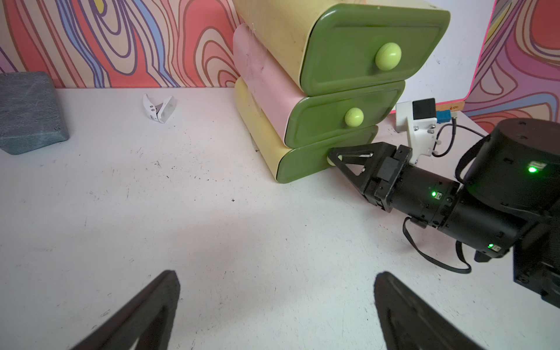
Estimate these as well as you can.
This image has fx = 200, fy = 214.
In the photo, does the green drawer near [316, 122] sit to the right or to the left of the fingertips?
right
In camera terms, the target is the green drawer near [316, 122]: what left/right, up/down and forward/back move should the bottom drawer near [292, 163] make to get there? I need it in meters.
0.026 right, 0.046 up, 0.044 back
